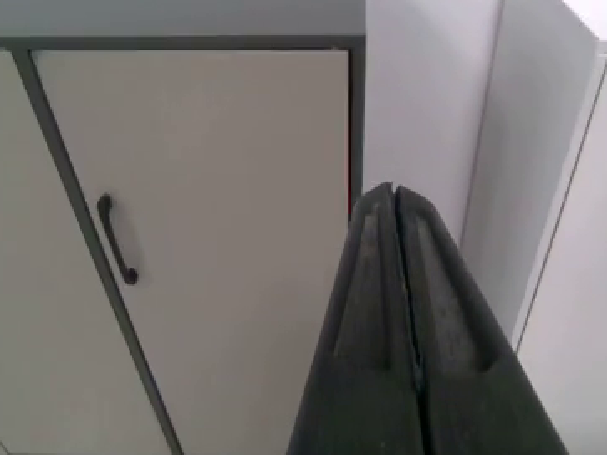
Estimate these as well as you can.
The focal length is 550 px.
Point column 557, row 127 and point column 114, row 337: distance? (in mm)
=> 461mm.
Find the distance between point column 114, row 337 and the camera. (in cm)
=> 57.8cm.
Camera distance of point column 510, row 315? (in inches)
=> 21.2in.
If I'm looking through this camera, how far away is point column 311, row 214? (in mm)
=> 449mm.
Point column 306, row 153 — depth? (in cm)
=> 41.1cm.
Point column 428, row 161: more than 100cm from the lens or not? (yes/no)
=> No.
